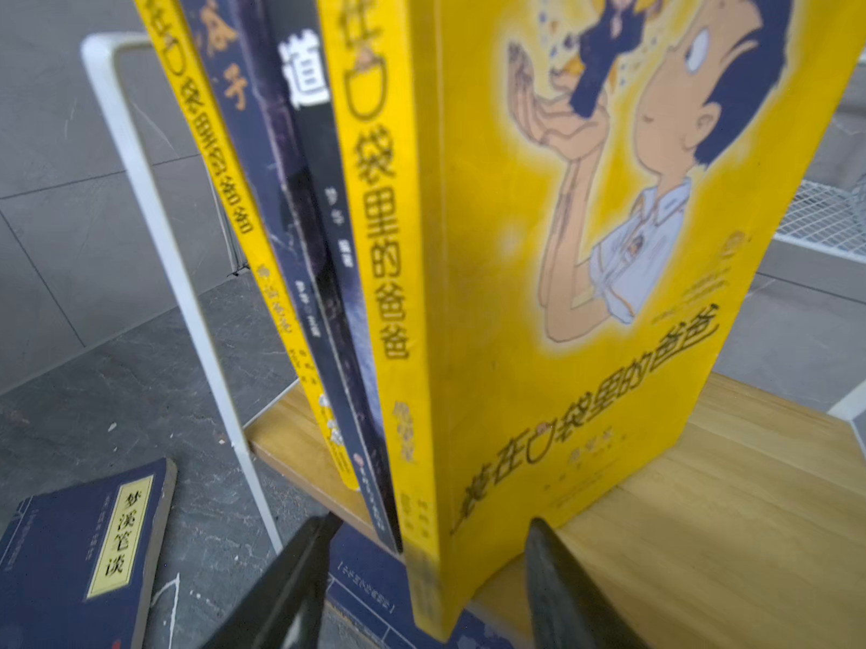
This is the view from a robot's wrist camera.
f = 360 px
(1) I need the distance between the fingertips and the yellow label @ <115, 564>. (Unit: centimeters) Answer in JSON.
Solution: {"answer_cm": 36.0}
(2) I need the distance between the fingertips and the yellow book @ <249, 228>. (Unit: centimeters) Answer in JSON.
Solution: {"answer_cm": 9.3}
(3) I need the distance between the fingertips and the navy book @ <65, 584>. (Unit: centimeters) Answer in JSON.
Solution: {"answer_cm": 38.2}
